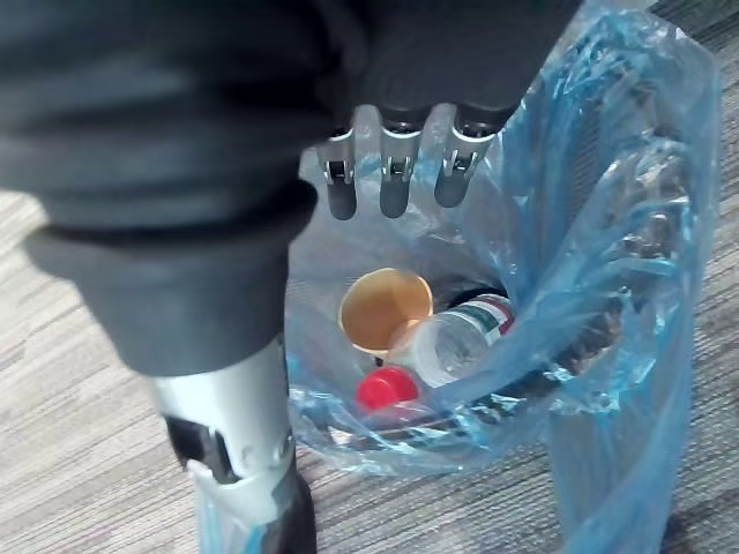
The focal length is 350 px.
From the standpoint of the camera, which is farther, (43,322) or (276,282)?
(43,322)

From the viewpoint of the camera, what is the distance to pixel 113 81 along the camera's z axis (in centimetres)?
3.9

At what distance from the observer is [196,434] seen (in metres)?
0.074

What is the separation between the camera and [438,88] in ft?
0.233

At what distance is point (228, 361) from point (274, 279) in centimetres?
1.9

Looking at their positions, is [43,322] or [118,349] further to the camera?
[43,322]

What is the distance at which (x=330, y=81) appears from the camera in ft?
0.185

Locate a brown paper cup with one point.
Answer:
(383, 309)

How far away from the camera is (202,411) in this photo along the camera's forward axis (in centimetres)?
7.1

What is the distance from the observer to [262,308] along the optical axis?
67 millimetres

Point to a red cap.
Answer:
(387, 389)

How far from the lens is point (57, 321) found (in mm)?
816

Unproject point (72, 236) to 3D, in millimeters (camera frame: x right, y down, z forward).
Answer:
(-41, -7, 50)

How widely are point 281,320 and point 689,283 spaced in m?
0.134

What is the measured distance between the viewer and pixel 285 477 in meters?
0.094

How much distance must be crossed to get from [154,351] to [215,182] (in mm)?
33

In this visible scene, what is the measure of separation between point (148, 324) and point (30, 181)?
25 millimetres

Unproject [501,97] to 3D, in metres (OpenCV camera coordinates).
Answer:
(0.030, -0.040, 0.074)

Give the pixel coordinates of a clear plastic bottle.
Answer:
[456, 339]
